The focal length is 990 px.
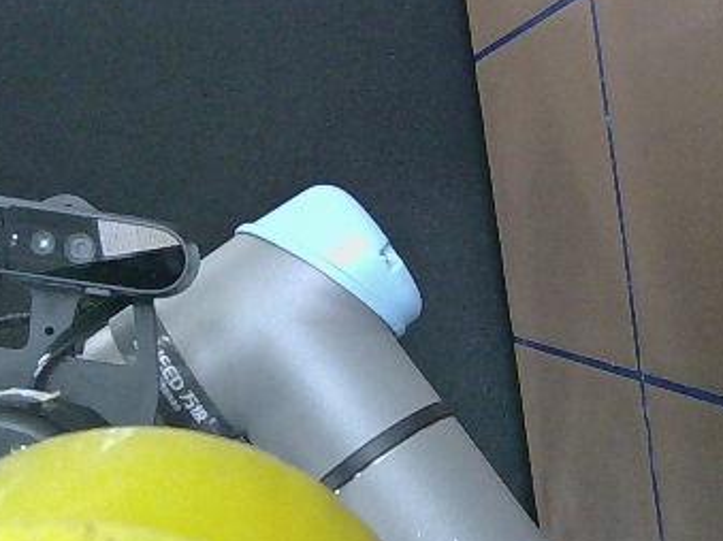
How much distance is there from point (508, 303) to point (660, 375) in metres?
0.441

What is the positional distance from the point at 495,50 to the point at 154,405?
105.3 cm

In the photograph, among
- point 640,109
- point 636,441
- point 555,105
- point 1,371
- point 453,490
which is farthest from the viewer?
point 555,105

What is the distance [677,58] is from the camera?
0.853 metres

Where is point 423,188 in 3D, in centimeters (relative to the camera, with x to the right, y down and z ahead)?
(8.7, -11.6, 139.4)

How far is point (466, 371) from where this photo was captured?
1.410 meters

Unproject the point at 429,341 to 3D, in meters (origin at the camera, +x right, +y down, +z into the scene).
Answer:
(0.097, 0.102, 1.403)

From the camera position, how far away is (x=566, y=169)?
112.3 cm

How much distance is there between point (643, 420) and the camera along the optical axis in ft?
3.350

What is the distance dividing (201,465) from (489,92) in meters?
1.259

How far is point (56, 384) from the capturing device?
307 mm

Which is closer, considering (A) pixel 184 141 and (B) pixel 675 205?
(B) pixel 675 205

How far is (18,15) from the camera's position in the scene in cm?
130.4

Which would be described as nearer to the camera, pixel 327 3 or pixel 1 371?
pixel 1 371

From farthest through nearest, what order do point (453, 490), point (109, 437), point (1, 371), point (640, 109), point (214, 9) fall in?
point (214, 9) → point (640, 109) → point (453, 490) → point (1, 371) → point (109, 437)

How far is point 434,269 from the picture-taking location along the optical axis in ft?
4.593

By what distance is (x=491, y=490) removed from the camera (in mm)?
411

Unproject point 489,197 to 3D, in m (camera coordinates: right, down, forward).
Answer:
(0.181, -0.104, 1.407)

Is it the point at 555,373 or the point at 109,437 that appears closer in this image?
the point at 109,437

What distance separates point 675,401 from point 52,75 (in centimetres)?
89.2

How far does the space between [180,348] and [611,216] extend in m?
0.712

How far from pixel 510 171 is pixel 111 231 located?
41.29 inches

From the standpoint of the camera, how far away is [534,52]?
1.163 metres
